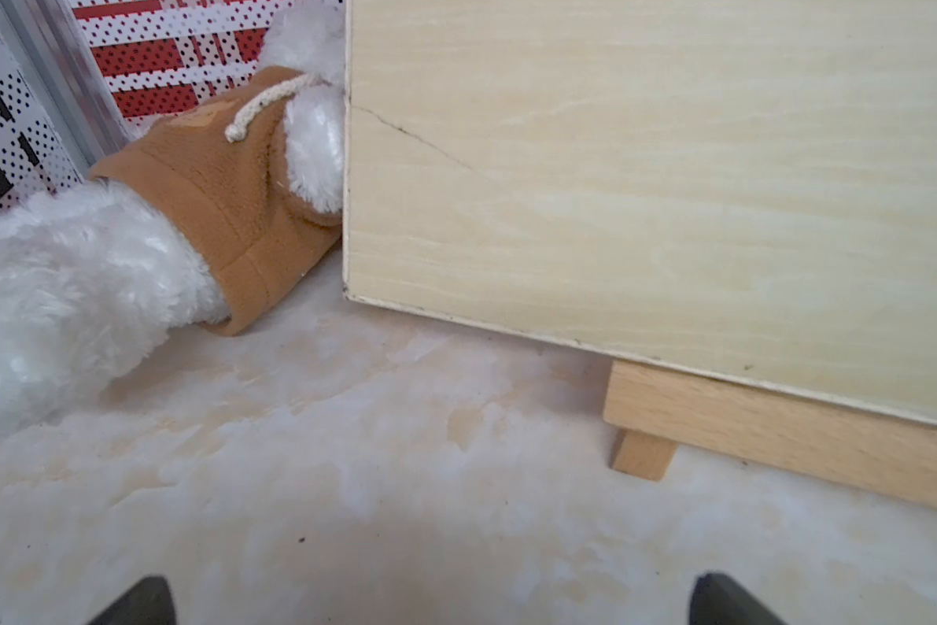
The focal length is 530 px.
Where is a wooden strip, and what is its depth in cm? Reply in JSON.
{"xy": [879, 465], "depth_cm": 15.1}
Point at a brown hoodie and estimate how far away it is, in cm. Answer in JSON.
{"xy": [213, 183], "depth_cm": 23.0}
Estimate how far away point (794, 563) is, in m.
0.183
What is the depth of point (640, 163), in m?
0.165
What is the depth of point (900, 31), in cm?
13.5
